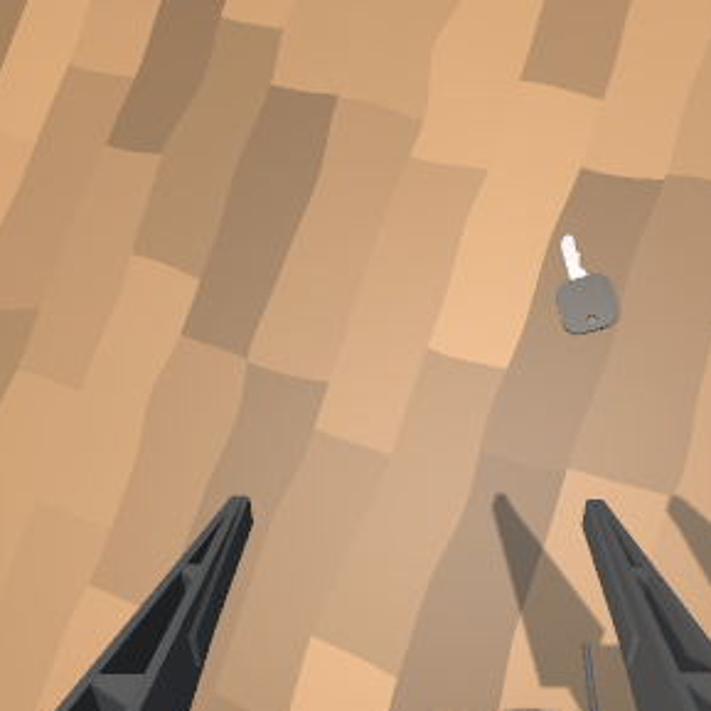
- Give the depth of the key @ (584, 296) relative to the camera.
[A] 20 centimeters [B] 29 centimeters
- B
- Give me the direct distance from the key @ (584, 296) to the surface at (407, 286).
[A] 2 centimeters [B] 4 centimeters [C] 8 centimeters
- C
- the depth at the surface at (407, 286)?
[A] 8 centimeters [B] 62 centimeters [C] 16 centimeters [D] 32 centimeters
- D
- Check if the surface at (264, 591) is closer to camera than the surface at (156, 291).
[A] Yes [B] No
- A
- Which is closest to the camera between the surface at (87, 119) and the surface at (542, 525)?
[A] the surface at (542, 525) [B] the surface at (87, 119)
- A
